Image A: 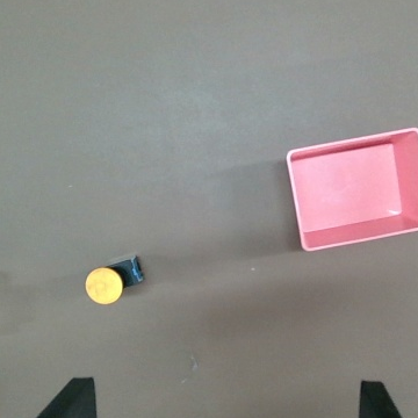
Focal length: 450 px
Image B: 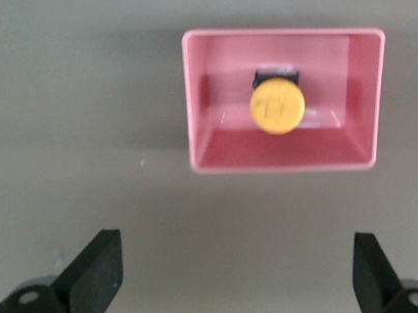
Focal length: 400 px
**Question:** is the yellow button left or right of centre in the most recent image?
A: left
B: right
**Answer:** B

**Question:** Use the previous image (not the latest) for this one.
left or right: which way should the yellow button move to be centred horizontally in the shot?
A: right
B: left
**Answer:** A

